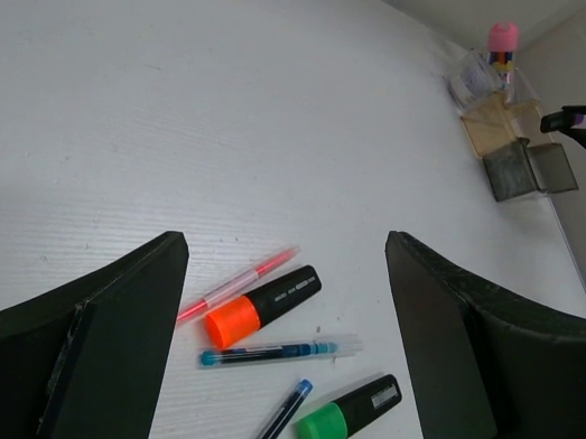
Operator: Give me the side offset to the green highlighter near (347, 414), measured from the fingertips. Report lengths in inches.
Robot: right: 1.5
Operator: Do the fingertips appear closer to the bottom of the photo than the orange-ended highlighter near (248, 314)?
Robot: no
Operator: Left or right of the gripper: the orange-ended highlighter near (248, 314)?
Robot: left
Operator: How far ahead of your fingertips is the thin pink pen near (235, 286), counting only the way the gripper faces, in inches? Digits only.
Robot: 2.5
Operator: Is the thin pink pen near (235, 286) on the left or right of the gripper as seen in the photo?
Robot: left
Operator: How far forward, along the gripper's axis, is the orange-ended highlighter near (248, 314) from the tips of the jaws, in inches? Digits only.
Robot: 1.6
